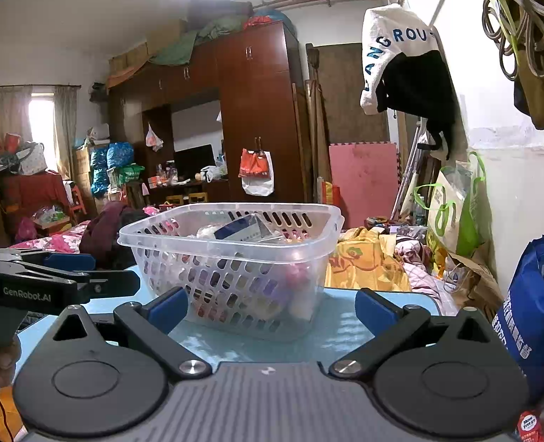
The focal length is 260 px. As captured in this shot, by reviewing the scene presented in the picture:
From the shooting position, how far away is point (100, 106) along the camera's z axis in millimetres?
3137

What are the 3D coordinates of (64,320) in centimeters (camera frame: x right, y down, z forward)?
(-6.9, 3.3, 6.3)

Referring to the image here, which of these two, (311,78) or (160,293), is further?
(311,78)

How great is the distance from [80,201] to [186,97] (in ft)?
6.595

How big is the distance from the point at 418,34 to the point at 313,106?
1.665 meters

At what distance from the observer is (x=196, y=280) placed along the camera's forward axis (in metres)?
0.290

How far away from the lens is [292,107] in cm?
227.0

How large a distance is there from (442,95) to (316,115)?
1.731 meters

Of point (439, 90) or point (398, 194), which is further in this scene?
point (398, 194)

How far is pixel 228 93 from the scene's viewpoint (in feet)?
7.974

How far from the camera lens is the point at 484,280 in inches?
19.44

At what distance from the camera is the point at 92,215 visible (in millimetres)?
2987

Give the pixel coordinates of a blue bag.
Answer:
(533, 309)

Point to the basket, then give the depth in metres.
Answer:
[233,270], 0.264 metres

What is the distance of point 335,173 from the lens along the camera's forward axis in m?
2.667

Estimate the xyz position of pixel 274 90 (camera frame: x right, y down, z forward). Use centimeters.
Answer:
(1.9, -122.7, 228.0)

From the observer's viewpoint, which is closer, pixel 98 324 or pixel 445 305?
pixel 98 324

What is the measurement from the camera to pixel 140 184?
2954 mm

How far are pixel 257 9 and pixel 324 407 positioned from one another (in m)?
3.430
